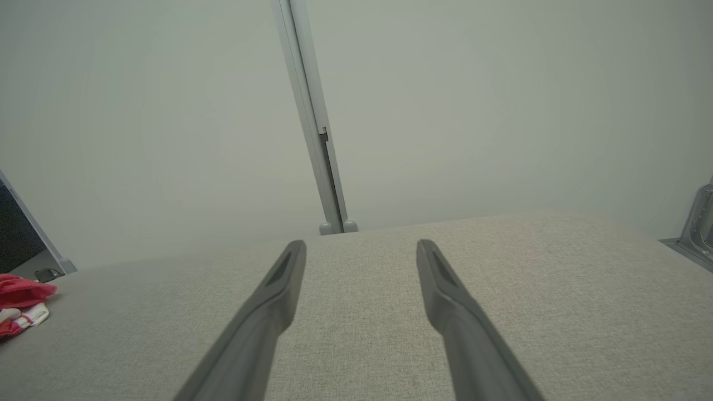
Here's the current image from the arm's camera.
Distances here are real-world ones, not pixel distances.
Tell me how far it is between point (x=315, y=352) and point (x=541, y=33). about 73.3 cm
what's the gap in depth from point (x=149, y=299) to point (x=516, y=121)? about 26.4 cm
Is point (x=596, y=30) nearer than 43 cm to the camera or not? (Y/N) N
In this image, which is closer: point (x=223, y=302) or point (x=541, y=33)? point (x=223, y=302)
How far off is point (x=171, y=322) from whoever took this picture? about 31.8 cm
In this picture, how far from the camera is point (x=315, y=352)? about 24.9 cm
